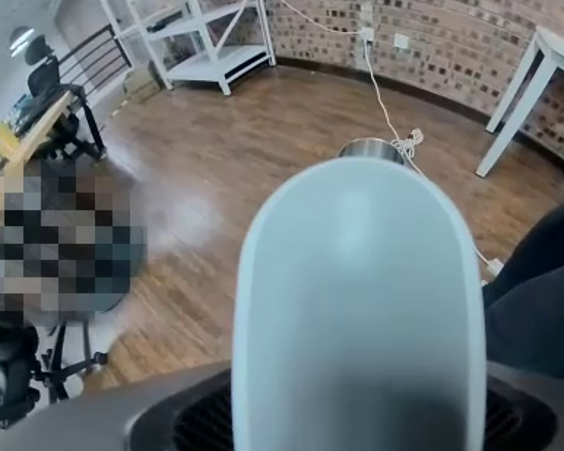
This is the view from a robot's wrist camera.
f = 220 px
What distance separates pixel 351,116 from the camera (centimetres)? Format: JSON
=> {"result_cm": 127.6}
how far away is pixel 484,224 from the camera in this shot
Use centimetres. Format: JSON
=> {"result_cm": 73.2}
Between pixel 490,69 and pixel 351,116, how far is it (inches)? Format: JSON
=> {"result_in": 35.7}
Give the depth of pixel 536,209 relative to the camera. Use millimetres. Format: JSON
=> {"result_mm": 672}
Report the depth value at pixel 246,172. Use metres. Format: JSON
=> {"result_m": 1.197}
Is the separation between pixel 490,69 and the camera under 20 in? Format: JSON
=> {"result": false}
